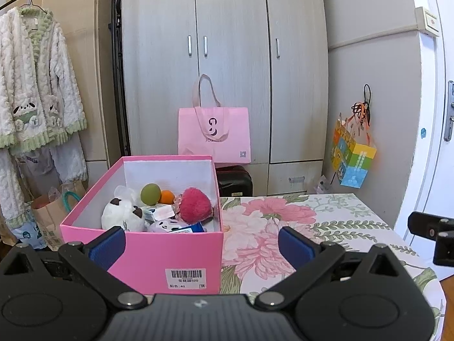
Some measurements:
If a laser dot intended for the cream-and-green fleece robe fell on the olive-green ball at (150, 193), would the dot be off to the left or right of where it should be?
right
Which way would a fan aimed from the fuzzy magenta plush ball at (195, 204) at the cream-and-green fleece robe push the air, left or right as seen by the camera?
left
Should the photographer's focus distance for the cream-and-green fleece robe be set farther or nearer compared with that for the small orange ball at (166, 196)?
farther
Suppose the picture is rotated 270 degrees clockwise. Is the olive-green ball at (150, 193) then in the bottom or top half?
bottom
After mirroring the image top-to-bottom, which would appear higher, the cream-and-green fleece robe or the small orange ball at (166, 196)?
the small orange ball
To put the pink-and-green floral cloth at (308, 221) at the image centre by sliding the object itself, should it move left or right?
left
